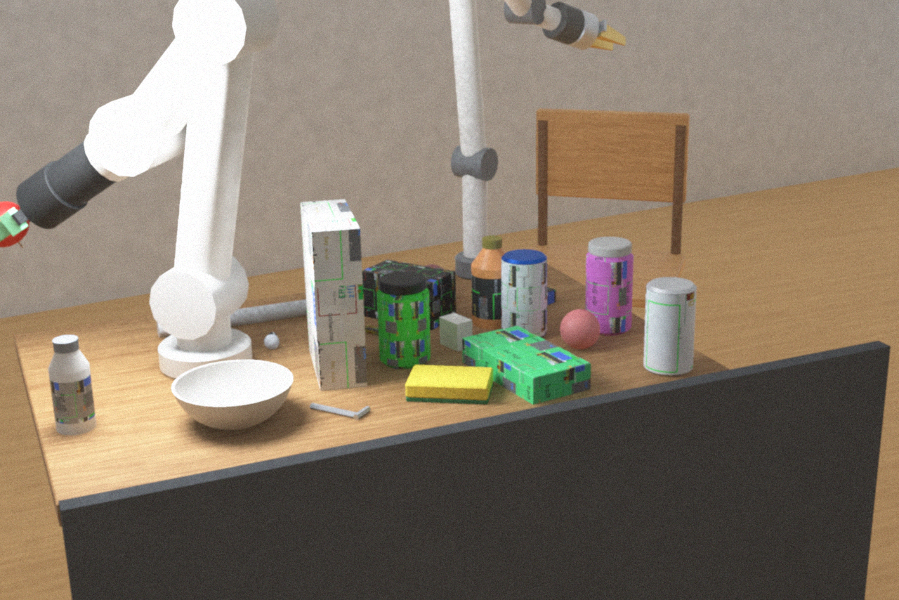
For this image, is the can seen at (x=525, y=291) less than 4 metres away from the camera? yes
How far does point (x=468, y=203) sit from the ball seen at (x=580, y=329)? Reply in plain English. Measured in 3D, the distance from the ball seen at (x=580, y=329) to point (x=468, y=203) is 0.40 metres.
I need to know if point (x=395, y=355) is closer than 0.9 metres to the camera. no
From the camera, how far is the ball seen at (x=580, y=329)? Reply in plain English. From the viewpoint of this photo, the ball seen at (x=580, y=329) is 1.72 metres away.
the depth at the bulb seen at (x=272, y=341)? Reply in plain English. Looking through the camera, the bulb seen at (x=272, y=341) is about 1.77 metres away.
